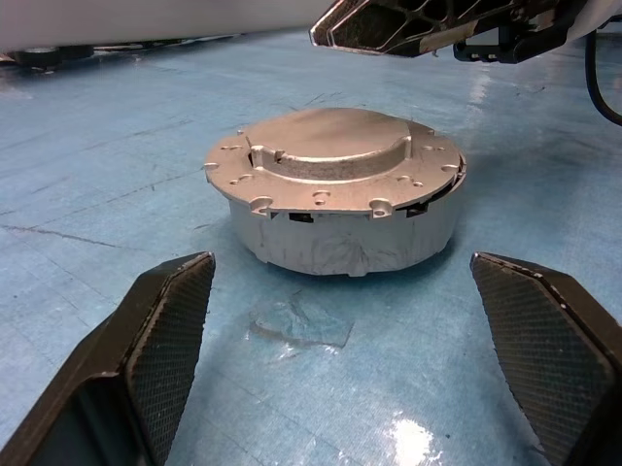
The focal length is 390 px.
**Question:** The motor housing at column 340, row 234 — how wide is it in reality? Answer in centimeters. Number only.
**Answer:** 8.1

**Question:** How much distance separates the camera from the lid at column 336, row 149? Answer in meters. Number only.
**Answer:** 0.133

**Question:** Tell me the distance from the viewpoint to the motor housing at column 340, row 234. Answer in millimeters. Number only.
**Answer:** 119

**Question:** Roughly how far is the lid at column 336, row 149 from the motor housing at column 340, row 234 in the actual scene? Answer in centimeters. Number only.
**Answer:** 3.2

